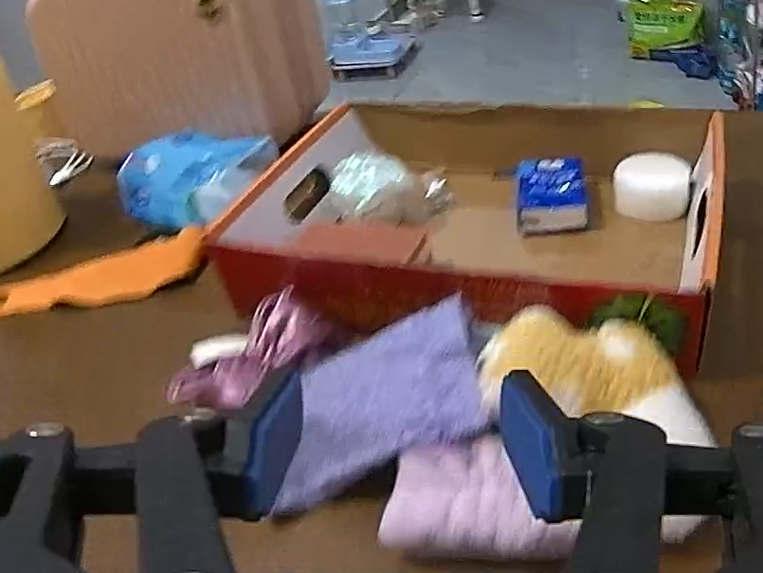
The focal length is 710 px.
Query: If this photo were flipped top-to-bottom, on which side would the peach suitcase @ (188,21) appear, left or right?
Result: left
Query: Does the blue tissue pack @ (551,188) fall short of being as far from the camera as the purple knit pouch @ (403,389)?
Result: no
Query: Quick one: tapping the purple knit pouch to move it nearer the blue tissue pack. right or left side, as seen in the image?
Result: left
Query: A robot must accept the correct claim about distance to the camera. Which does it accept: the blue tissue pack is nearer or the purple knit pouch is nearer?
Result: the purple knit pouch is nearer
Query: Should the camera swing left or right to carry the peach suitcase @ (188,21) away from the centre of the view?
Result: right
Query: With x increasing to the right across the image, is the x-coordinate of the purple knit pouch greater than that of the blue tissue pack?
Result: no
